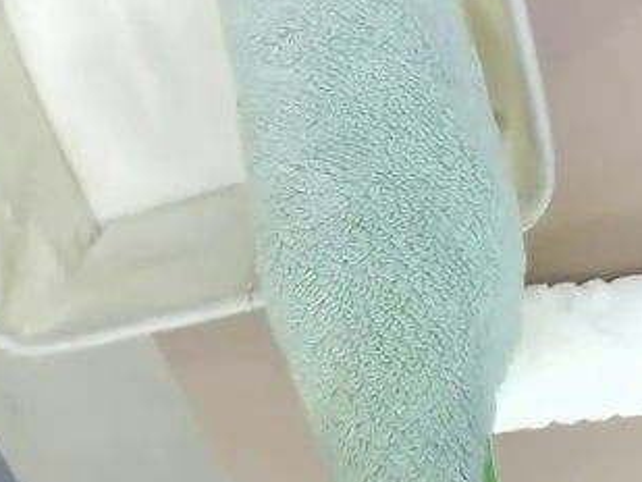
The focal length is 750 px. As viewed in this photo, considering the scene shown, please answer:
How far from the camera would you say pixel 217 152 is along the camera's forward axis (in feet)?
1.41

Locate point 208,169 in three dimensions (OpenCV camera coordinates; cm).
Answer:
(-6.5, -4.2, 43.2)

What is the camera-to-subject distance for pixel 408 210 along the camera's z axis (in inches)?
4.81

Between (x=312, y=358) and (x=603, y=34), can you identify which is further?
(x=603, y=34)

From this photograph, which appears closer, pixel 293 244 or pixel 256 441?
pixel 293 244

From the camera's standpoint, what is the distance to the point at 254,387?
1.622ft

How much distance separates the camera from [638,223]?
0.47 meters

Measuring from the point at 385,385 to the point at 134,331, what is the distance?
0.23 m

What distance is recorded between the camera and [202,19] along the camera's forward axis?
1.295 feet

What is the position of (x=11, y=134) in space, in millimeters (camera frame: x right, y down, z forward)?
(-168, -59, 384)

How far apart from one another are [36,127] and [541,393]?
329 millimetres

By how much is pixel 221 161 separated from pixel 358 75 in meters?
0.31

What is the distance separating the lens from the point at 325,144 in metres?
0.13

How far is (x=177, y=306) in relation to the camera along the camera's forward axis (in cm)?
32.9

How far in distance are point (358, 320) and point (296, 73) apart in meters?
0.04

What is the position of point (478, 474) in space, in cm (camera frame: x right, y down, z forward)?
(2.4, 3.6, 11.0)

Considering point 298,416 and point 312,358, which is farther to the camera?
point 298,416

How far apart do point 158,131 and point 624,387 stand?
1.033 ft

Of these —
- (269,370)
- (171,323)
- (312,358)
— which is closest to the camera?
(312,358)

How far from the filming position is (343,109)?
0.13 m

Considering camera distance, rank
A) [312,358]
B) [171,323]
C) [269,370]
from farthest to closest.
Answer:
[269,370], [171,323], [312,358]

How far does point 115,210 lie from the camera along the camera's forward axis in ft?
1.43
